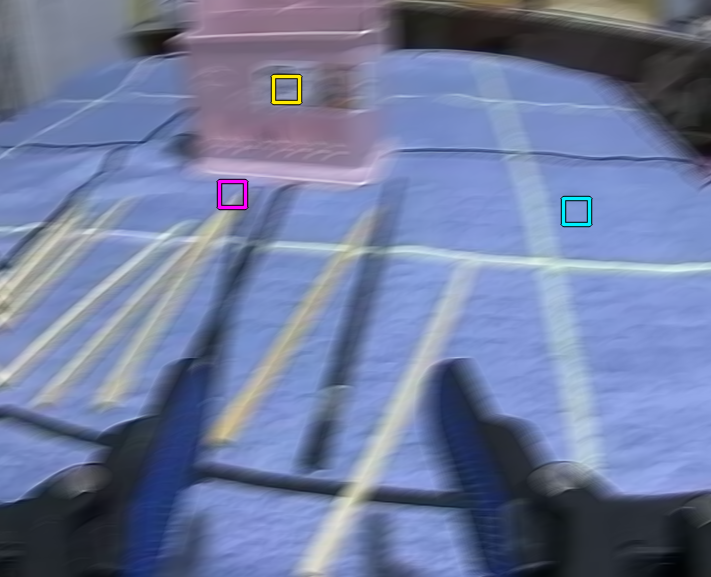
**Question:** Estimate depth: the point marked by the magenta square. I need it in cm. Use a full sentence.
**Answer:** The camera is separated from the point marked by the magenta square by 36.9 cm.

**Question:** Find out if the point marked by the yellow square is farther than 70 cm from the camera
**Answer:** No

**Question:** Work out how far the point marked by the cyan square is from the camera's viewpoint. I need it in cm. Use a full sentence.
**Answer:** The range from the camera to the point marked by the cyan square is 34.0 cm.

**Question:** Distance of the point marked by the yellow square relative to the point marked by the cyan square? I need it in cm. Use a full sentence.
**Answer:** The direct distance between the point marked by the cyan square and the point marked by the yellow square works out to 21.4 cm.

